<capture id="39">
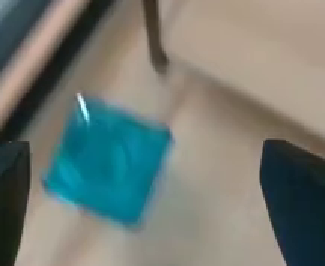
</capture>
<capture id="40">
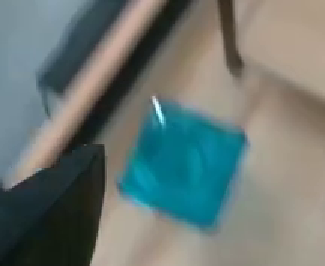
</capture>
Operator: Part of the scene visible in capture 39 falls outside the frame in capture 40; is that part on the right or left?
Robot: right
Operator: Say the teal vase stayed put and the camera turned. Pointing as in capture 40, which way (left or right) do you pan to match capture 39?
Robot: right
